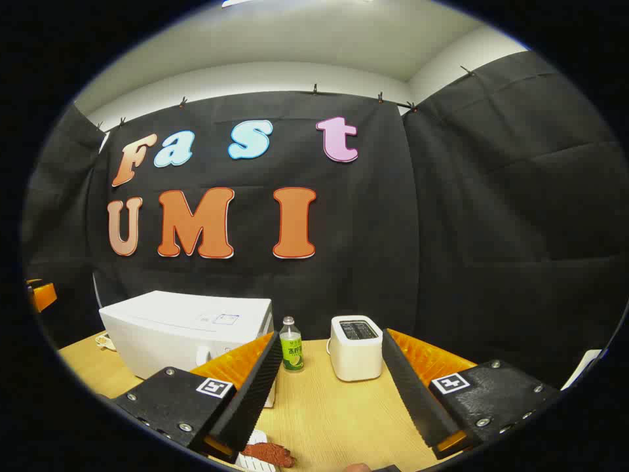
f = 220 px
### From the camera's point of view, how much farther is the small bottle at pixel 291,345 than the point at pixel 356,347? Reply in plain English.
Around 6.8 cm deeper.

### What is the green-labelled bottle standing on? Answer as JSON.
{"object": "green-labelled bottle", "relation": "on", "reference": "wooden table"}

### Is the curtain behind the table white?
No, it's black.

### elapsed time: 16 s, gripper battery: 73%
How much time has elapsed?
The elapsed time is 16 s.

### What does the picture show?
A fisheye view of a gripper over a wooden table with white appliances and a bottle, in front of a black curtain with colourful letters.

